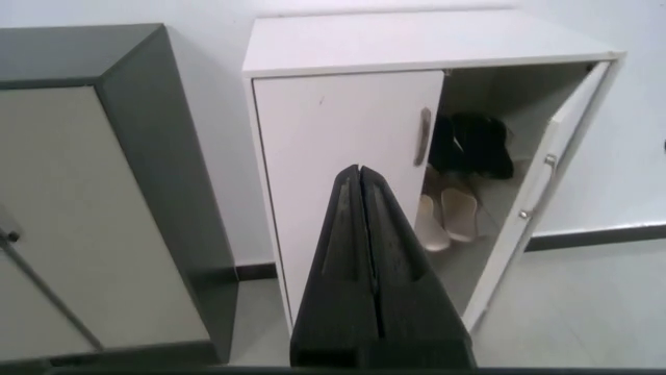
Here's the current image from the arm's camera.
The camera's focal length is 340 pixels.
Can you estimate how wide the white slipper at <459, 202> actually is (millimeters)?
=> I'd say 70mm.
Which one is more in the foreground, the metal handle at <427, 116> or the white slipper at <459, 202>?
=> The metal handle, by the look of it.
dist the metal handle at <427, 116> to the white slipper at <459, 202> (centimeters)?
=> roughly 39.0cm
